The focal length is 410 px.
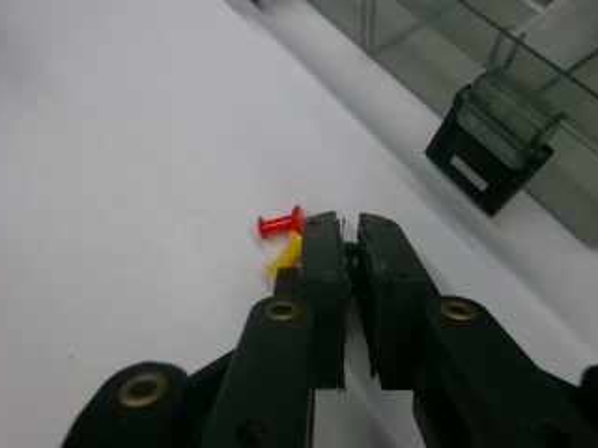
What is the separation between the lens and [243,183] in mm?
129

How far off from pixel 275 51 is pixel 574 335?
132mm

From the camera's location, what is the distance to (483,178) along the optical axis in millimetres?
106

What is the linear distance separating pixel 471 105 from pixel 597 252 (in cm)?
5.4

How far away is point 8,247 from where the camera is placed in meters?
0.13

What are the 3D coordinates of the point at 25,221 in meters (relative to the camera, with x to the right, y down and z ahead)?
(-0.088, -0.001, 0.132)

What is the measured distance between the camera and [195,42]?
0.16 metres

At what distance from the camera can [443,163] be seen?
4.53 inches

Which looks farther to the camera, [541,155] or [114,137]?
[114,137]

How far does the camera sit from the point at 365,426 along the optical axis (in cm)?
9.6

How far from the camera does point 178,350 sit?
0.11 metres

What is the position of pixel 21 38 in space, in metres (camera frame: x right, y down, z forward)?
(-0.115, -0.077, 0.171)

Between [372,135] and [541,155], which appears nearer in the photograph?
[541,155]

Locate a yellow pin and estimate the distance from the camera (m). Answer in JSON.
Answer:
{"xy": [286, 254], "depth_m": 0.105}

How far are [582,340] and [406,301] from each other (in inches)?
2.42

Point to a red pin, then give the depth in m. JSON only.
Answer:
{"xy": [281, 224], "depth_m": 0.117}

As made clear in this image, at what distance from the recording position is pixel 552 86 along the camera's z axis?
0.275ft

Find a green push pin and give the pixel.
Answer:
(348, 252)

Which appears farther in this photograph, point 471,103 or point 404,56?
point 404,56
